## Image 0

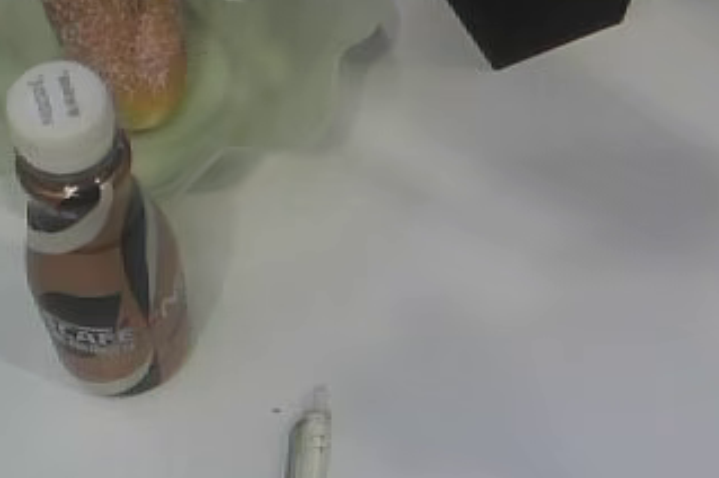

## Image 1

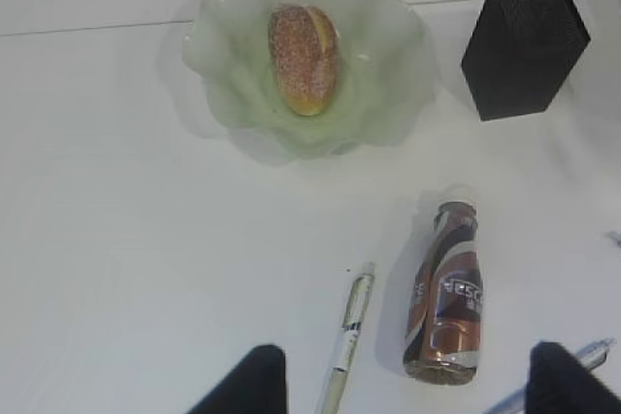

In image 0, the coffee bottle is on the left.
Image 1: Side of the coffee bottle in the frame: right.
